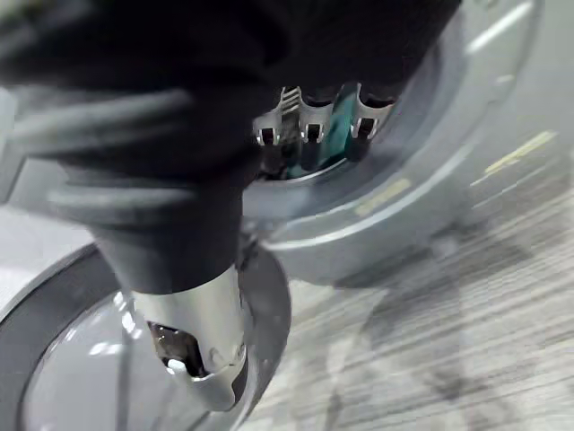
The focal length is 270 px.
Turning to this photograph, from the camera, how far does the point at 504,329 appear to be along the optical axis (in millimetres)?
463

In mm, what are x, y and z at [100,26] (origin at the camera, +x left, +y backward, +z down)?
(25, -38, -28)

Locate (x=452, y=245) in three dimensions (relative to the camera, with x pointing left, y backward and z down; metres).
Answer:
(-0.350, -0.551, 0.040)

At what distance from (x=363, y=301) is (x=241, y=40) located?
2.184 ft

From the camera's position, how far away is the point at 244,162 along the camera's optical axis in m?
0.062

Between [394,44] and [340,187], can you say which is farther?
[340,187]

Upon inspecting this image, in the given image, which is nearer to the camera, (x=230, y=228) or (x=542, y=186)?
(x=230, y=228)

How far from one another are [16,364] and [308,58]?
0.387 m

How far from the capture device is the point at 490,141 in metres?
0.408

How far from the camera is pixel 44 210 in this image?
0.985 feet

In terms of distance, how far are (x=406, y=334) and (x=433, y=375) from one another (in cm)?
8.2

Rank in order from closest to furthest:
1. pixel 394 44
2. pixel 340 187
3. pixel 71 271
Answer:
1. pixel 394 44
2. pixel 71 271
3. pixel 340 187

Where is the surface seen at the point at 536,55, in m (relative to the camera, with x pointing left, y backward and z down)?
(-0.293, -0.302, -0.195)

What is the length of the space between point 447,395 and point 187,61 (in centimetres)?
64.2

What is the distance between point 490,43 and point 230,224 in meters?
0.367

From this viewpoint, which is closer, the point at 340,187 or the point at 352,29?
the point at 352,29

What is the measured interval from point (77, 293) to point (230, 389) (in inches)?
11.19

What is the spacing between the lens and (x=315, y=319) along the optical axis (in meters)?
0.719

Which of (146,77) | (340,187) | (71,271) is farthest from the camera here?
(340,187)

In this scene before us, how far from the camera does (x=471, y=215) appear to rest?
0.544 meters

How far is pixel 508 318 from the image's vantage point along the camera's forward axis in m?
0.464

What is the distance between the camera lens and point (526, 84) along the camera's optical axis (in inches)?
13.16

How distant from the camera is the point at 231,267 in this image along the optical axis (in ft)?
0.243
